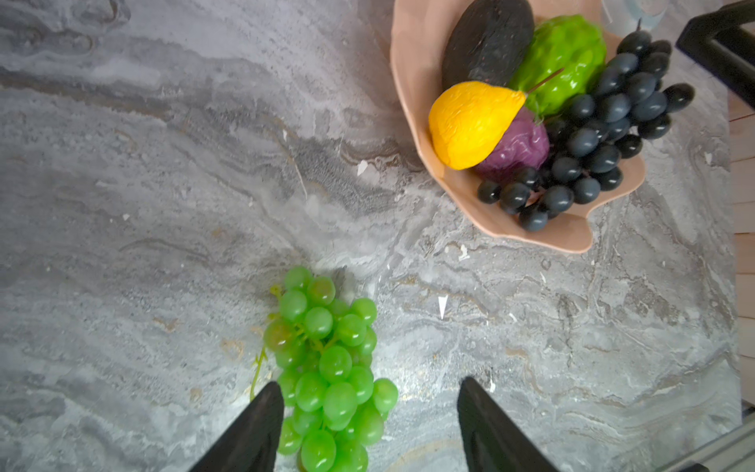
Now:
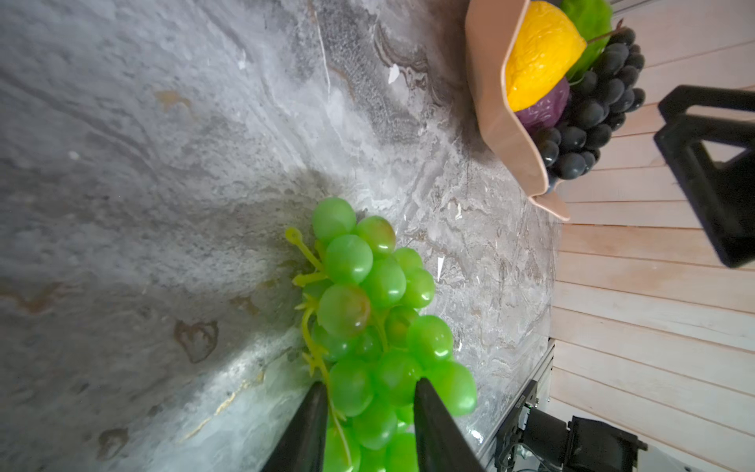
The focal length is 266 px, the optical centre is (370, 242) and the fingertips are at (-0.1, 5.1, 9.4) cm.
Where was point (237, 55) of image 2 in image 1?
[248, 200]
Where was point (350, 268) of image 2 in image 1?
[287, 312]
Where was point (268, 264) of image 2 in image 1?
[271, 307]
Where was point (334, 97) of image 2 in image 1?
[310, 200]
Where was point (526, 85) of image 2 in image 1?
[461, 150]
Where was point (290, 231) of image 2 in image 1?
[274, 288]
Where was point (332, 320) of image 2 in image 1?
[268, 342]
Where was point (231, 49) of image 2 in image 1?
[244, 199]
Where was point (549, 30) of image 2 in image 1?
[461, 108]
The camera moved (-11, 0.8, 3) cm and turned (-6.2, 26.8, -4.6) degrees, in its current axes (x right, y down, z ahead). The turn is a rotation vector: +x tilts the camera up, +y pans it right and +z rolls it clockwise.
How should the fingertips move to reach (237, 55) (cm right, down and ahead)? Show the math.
In image 1: (248, 200)
Lens distortion: small
With the camera's turn undone = (248, 200) rotated by (6.2, -26.8, 4.6) degrees = (35, 121)
Parallax in x = 35 - 237 = -202 px
Pixels from centre = 35 - 370 = -335 px
Depth = (focal length · move right - pixels from centre · move ahead) / parallax = (266 · (-11) - (-335) · 3) / (-202) = (-2926 - (-1005)) / (-202) = -1921 / (-202) = 9.5 cm
Right of the camera ≈ -4.8 cm
Down from the camera ≈ -6.3 cm
From the fingertips = (right, down, depth) - fingertips = (-4.8, -6.3, 9.5) - (-0.1, 5.1, 9.4) = (-4.7, -11.4, 0.1) cm
If I closed now, would that point be between the fingertips? no
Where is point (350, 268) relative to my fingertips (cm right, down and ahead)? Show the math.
In image 1: (287, 312)
Lens distortion: small
With the camera's turn undone = (287, 312) rotated by (6.2, -26.8, 4.6) degrees = (110, 284)
Parallax in x = 110 - 350 = -240 px
Pixels from centre = 110 - 370 = -260 px
Depth = (focal length · move right - pixels from centre · move ahead) / parallax = (266 · (-11) - (-260) · 3) / (-240) = (-2926 - (-780)) / (-240) = -2146 / (-240) = 8.9 cm
Right of the camera = (x - centre x) · depth / focal length = (350 - 370) · 8.9 / 266 = -0.7 cm
Down from the camera = (y - centre y) · depth / focal length = (268 - 242) · 8.9 / 266 = 0.9 cm
From the fingertips = (right, down, depth) - fingertips = (-0.7, 0.9, 8.9) - (-0.1, 5.1, 9.4) = (-0.6, -4.2, -0.5) cm
If I closed now, would that point be between the fingertips? no
